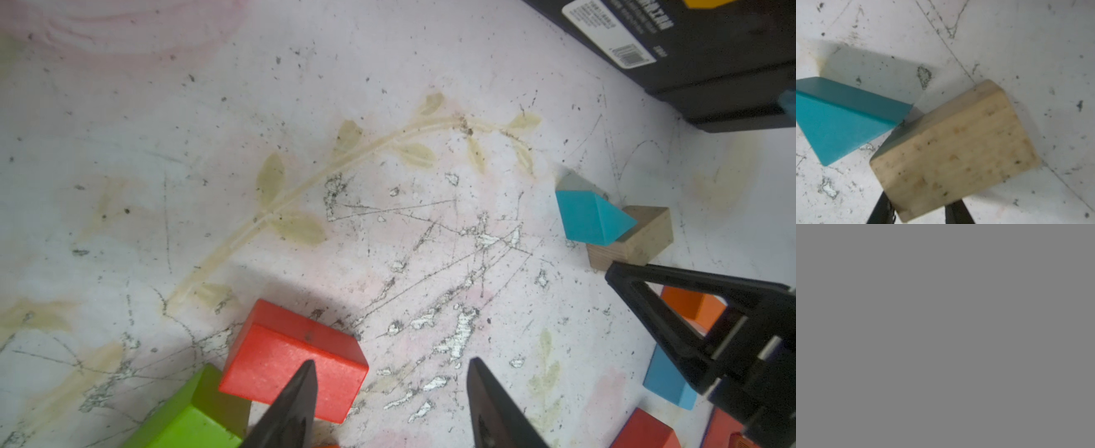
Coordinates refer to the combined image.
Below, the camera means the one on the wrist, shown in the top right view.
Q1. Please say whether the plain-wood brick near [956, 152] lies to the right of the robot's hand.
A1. yep

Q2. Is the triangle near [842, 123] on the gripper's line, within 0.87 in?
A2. nope

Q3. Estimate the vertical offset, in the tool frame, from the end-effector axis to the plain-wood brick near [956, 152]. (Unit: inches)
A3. up: 1.3

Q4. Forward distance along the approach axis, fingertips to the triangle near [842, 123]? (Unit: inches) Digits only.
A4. 0.2

